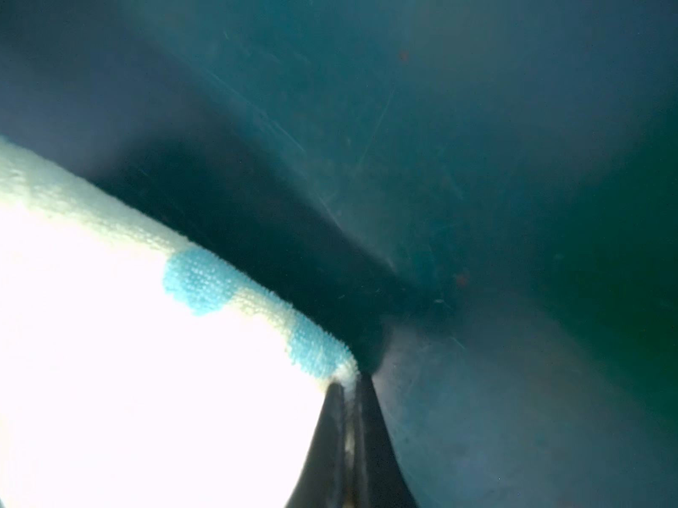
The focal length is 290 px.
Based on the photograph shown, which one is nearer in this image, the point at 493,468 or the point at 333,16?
the point at 333,16

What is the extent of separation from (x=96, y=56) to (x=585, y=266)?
0.689 ft

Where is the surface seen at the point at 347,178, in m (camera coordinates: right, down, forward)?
(0.003, -0.028, 0.109)

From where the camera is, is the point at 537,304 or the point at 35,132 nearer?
the point at 537,304

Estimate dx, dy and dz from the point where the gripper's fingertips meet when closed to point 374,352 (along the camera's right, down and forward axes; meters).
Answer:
(0.017, -0.006, 0.025)

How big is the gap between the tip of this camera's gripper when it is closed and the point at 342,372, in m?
0.008

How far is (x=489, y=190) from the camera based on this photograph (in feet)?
0.329

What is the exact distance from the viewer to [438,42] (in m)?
0.093

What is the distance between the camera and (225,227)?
124mm

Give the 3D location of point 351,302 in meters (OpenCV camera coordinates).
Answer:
(0.005, 0.018, 0.120)

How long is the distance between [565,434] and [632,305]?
0.052m

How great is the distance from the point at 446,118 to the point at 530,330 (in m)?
0.079

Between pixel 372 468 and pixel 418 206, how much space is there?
0.077 metres

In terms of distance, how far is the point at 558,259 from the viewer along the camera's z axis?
0.331 ft

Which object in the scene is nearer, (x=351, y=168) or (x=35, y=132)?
(x=351, y=168)

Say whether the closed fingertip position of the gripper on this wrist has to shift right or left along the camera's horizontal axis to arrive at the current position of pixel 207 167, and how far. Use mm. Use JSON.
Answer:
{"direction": "left", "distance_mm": 54}

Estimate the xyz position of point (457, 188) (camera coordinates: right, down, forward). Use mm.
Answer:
(43, -23, 102)

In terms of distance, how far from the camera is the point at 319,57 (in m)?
0.101

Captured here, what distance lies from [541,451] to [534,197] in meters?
0.093

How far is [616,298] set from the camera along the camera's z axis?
0.100m

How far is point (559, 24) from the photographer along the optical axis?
86 millimetres

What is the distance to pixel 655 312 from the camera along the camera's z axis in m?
0.099

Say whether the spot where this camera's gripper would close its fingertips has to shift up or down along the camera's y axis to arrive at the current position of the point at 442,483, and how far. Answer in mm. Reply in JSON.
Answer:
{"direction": "down", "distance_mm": 47}

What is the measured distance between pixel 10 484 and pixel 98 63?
0.198m

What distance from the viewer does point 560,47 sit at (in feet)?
0.286
